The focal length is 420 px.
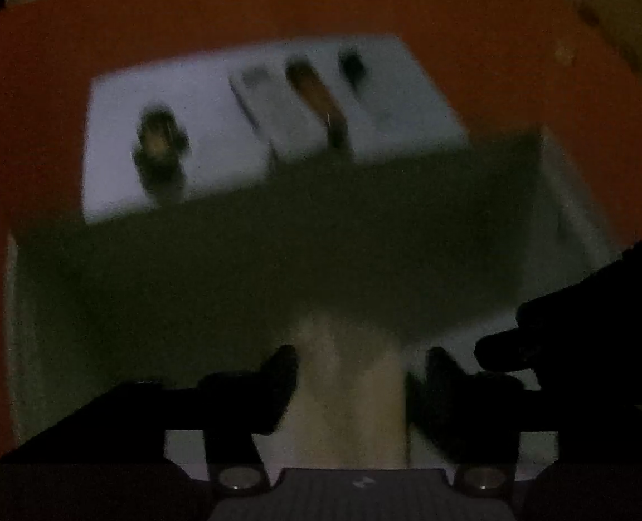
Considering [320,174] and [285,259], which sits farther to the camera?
[285,259]

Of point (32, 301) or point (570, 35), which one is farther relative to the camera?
point (570, 35)

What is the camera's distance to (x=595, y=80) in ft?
1.686

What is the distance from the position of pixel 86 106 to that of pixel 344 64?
0.288m

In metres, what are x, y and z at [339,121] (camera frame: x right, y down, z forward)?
(0.014, -0.116, 0.332)

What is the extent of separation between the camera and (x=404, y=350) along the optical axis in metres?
0.302

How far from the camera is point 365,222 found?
0.275 meters

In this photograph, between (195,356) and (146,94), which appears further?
(146,94)

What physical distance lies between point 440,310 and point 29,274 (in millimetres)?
289

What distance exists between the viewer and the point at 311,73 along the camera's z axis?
35.6 cm

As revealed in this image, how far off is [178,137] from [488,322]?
29.7 centimetres

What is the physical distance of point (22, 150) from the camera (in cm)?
35.8

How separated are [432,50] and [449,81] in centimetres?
6.3

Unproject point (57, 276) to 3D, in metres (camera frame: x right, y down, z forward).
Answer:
(-0.158, 0.010, 0.212)

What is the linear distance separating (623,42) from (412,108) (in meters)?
0.698

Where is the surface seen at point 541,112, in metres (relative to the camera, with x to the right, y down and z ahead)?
(0.277, -0.191, 0.451)

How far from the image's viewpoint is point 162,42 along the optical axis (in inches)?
17.48

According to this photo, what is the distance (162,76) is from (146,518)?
1.347 ft

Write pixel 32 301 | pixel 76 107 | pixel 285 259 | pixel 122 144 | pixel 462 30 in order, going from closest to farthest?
pixel 32 301 < pixel 285 259 < pixel 122 144 < pixel 76 107 < pixel 462 30

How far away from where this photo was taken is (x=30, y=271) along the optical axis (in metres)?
0.186

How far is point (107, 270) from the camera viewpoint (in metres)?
0.227

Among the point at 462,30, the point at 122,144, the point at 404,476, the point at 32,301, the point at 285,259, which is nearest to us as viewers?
the point at 404,476

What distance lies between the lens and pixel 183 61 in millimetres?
377
